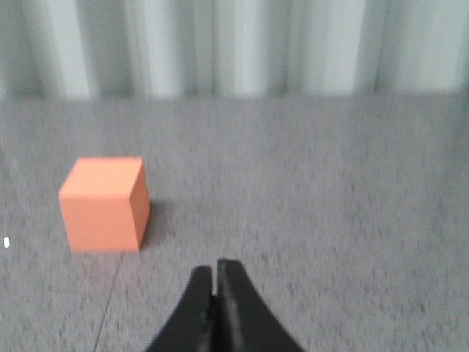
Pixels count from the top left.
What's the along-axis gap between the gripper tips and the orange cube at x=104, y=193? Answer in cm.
Something like 27.2 cm.

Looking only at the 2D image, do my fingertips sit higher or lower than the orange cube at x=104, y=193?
In the 2D image, the fingertips appear lower than the orange cube at x=104, y=193.

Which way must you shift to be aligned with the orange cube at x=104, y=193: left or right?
My answer: left.

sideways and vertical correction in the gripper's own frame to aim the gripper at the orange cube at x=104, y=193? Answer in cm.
Shift 9.2 cm left and 9.2 cm down.

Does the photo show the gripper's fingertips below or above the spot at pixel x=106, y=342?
The gripper's fingertips appear above the spot at pixel x=106, y=342 in the photo.

